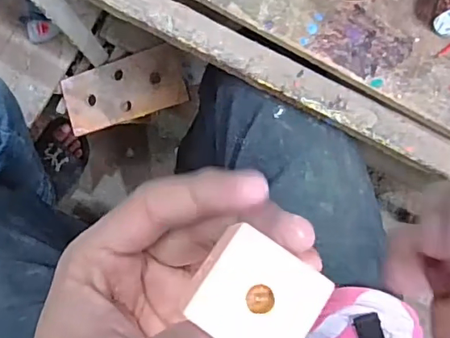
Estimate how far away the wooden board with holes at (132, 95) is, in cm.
74.3
